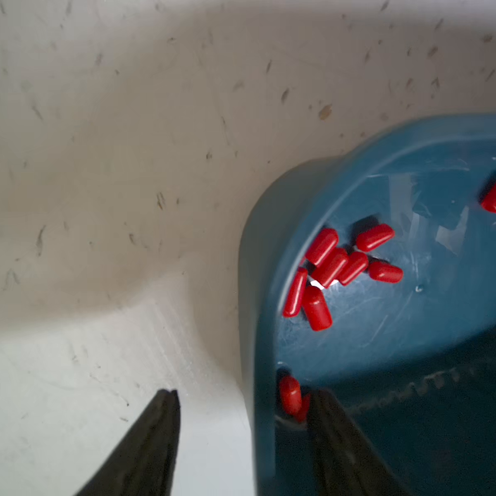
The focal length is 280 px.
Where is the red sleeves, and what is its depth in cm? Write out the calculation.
Pixel: (335, 267)
Endpoints: (318, 282), (346, 251)
Apparent span = √((346 − 318)² + (282 − 251)²) = 42 px
Real span ≈ 1.9 cm
Depth = focal length × real span ÷ apparent span = 280 × 1.9 ÷ 42 = 12.7 cm
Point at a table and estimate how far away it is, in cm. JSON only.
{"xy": [20, 213], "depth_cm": 10.0}
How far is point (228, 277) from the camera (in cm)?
13.0
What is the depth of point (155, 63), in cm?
9.8
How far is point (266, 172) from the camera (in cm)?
12.0
